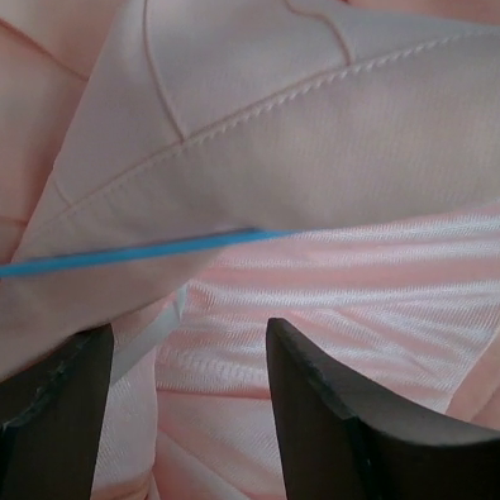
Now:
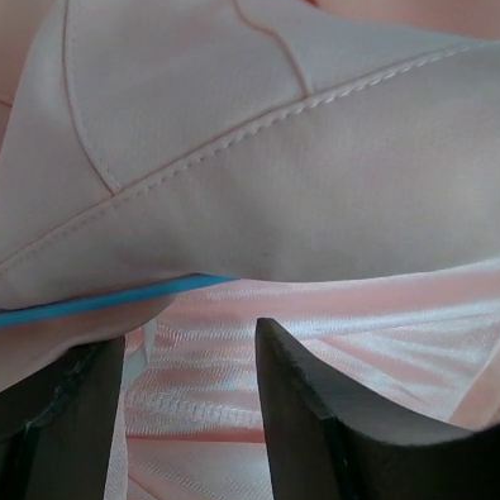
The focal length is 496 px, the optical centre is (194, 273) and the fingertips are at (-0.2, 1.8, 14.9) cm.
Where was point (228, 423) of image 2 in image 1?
[252, 383]
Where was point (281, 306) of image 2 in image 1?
[303, 278]
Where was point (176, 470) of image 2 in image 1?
[204, 423]
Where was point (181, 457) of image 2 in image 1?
[209, 411]
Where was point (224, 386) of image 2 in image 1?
[250, 349]
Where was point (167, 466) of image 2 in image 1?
[195, 419]
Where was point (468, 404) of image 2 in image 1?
[475, 377]
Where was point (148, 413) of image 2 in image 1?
[180, 369]
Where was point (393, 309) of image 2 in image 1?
[406, 285]
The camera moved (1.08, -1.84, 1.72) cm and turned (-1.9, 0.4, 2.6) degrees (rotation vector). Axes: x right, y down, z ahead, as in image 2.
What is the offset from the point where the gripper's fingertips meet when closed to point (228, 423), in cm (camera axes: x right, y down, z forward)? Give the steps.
Match in image 1: (252, 383)
Lens distortion: small
Corrected for the turn = (252, 383) rotated by (1.9, -0.4, -2.6) degrees = (253, 363)
Disparity in y = 363 − 423 = -60 px
Pixels from centre = 363 − 273 = 90 px
Depth = (focal length × move down − pixels from centre × move ahead) ÷ disparity = (496 × (-1.84) − 90 × 1.72) ÷ (-60) = (-912.64 − 154.8) ÷ (-60) = -1067.44 ÷ (-60) = 17.8 cm
Right of the camera = (x − centre x) × depth ÷ focal length = (228 − 194) × 17.8 ÷ 496 = 1.2 cm
Down from the camera = (y − centre y) × depth ÷ focal length = (423 − 273) × 17.8 ÷ 496 = 5.4 cm
Offset = (right, down, depth) − fingertips = (1.2, 5.4, 17.8) − (-0.2, 1.8, 14.9) = (1.4, 3.6, 2.9) cm
Between the fingers? no
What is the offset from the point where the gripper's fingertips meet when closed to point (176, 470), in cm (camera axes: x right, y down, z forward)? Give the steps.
Match in image 1: (204, 423)
Lens distortion: small
Corrected for the turn = (204, 423) rotated by (1.9, -0.4, -2.6) degrees = (207, 405)
Disparity in y = 405 − 470 = -65 px
Pixels from centre = 405 − 273 = 132 px
Depth = (focal length × move down − pixels from centre × move ahead) ÷ disparity = (496 × (-1.84) − 132 × 1.72) ÷ (-65) = (-912.64 − 227.04) ÷ (-65) = -1139.68 ÷ (-65) = 17.5 cm
Right of the camera = (x − centre x) × depth ÷ focal length = (176 − 194) × 17.5 ÷ 496 = -0.6 cm
Down from the camera = (y − centre y) × depth ÷ focal length = (470 − 273) × 17.5 ÷ 496 = 7.0 cm
Offset = (right, down, depth) − fingertips = (-0.6, 7.0, 17.5) − (-0.2, 1.8, 14.9) = (-0.4, 5.2, 2.6) cm
Between the fingers? no
